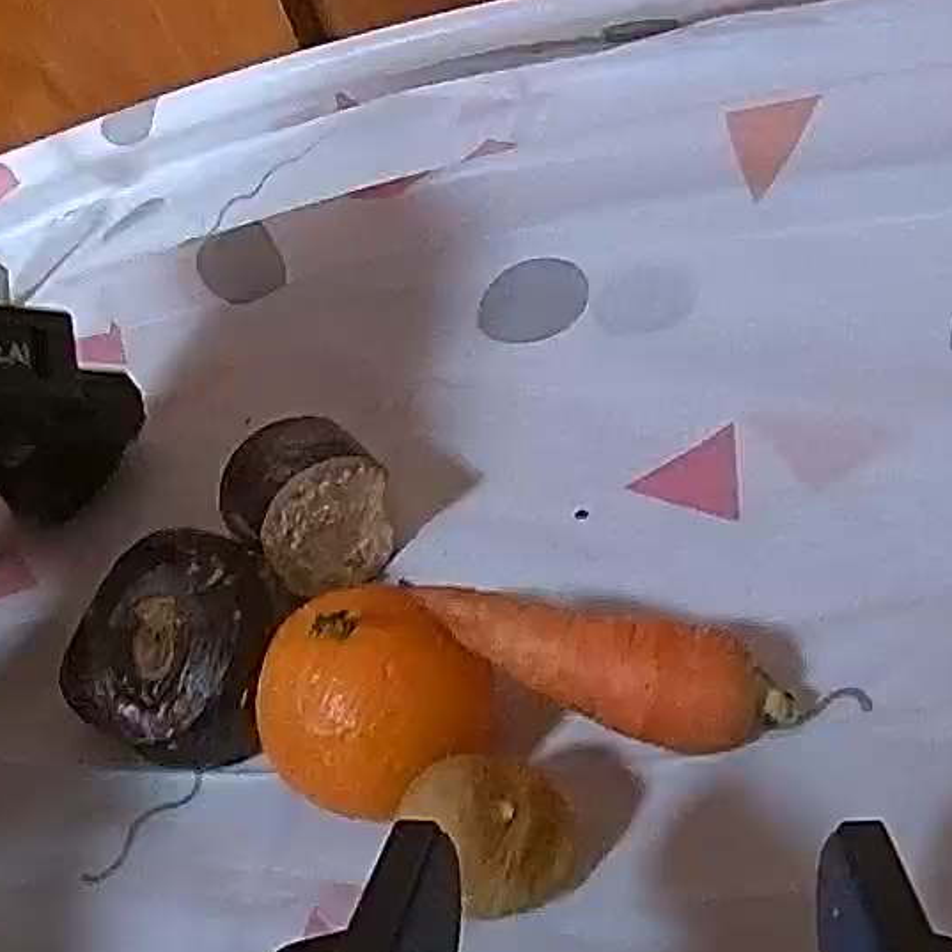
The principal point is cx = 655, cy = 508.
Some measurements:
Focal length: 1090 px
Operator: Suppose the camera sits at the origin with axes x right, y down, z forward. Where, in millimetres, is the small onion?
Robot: (-19, 40, 154)
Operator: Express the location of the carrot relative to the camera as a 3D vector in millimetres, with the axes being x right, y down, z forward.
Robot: (-4, 19, 170)
